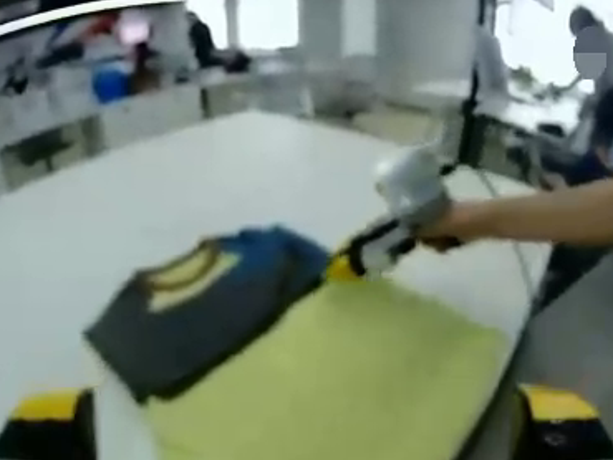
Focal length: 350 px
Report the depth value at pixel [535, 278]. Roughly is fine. 47 centimeters.
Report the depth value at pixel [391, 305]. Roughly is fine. 43 centimeters.
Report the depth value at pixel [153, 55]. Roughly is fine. 424 centimeters.
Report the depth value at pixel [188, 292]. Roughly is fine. 45 centimeters.
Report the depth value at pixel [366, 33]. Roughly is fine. 418 centimeters.
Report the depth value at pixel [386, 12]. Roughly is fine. 444 centimeters.
